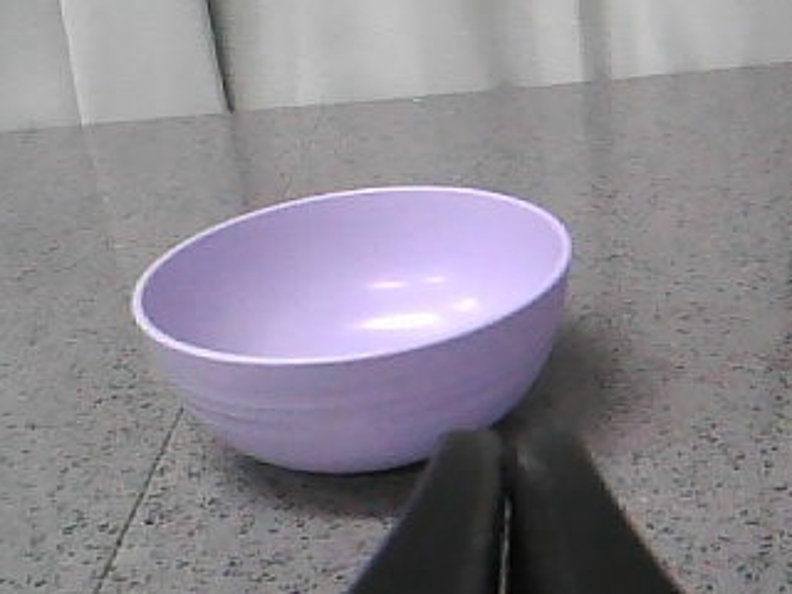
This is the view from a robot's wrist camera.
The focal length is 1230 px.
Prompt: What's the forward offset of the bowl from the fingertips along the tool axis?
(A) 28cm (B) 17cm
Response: (A)

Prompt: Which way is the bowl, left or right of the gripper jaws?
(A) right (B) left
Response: (B)

